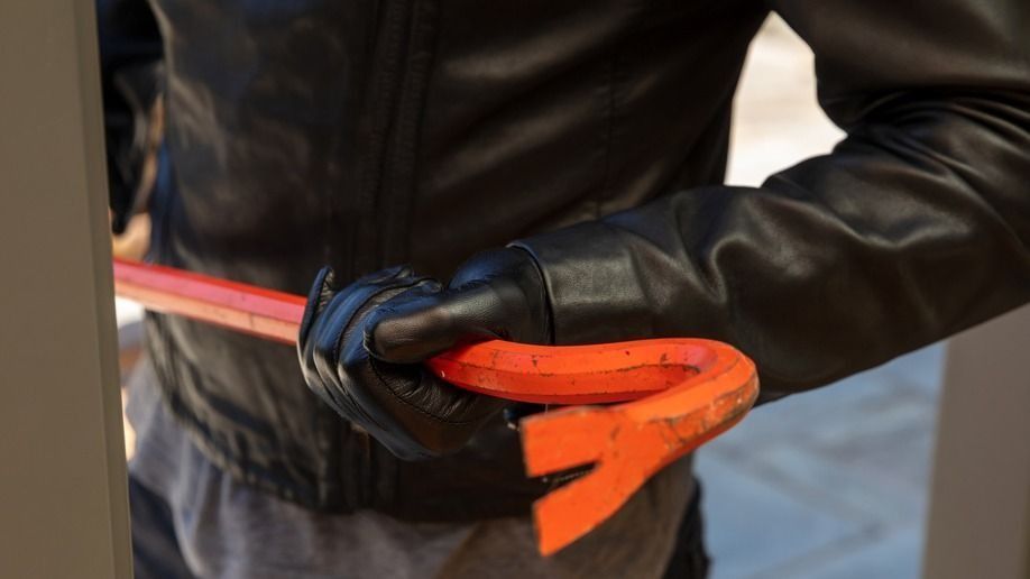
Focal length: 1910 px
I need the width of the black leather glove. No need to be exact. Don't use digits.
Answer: Four inches.
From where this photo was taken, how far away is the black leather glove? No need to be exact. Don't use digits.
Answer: Thirty-seven inches.
